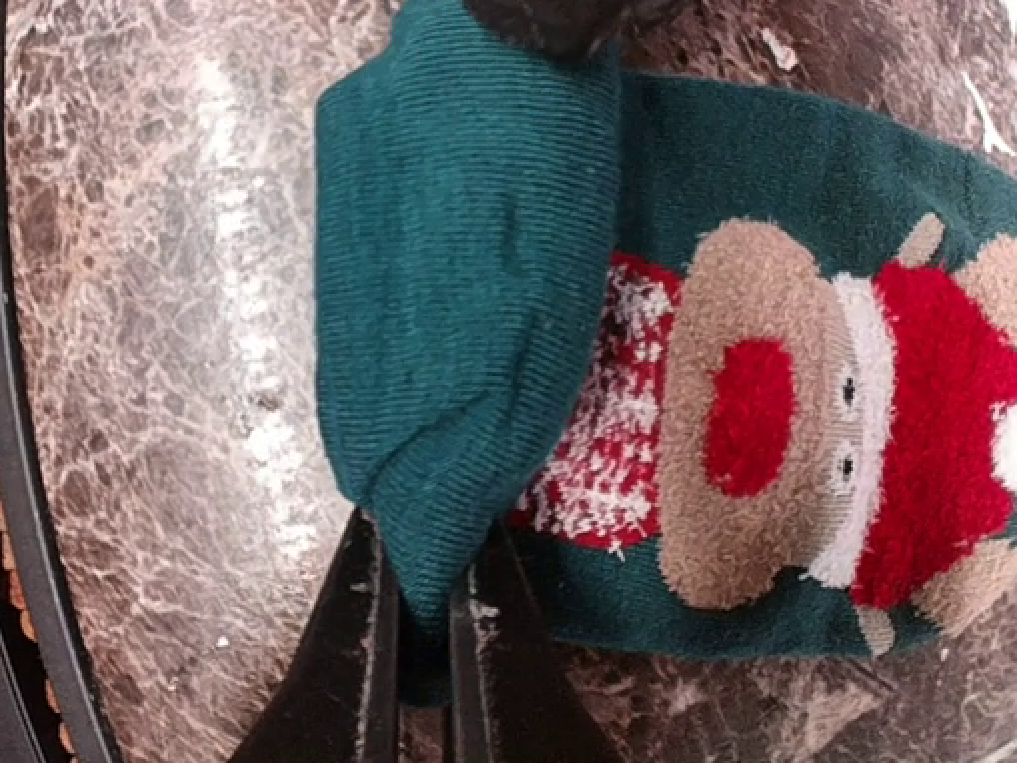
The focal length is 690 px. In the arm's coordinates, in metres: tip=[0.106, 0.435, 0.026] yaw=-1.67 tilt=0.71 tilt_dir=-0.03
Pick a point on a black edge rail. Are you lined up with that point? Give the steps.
Black edge rail: at (43, 575)
Where the gripper would land if lowered straight down: (425, 542)
Gap right in the image: about -0.069 m
Gap up in the image: about -0.017 m
Image right, in the arm's axes = (cos(yaw), sin(yaw)) = (cos(-1.67), sin(-1.67)) = (-0.099, -0.995)
Image up, in the arm's axes = (-sin(yaw), cos(yaw)) = (0.995, -0.099)
Move = gap right * image right + gap up * image up = -0.069 * (-0.099, -0.995) + (-0.017) * (0.995, -0.099) = (-0.010, 0.070) m
Target = tip + move = (0.106, 0.435) + (-0.010, 0.070) = (0.096, 0.505) m
Length of the move = sqrt((-0.010)^2 + 0.070^2) = 0.071 m
Lined up (within 0.02 m)? 0.071 >= 0.02, so no
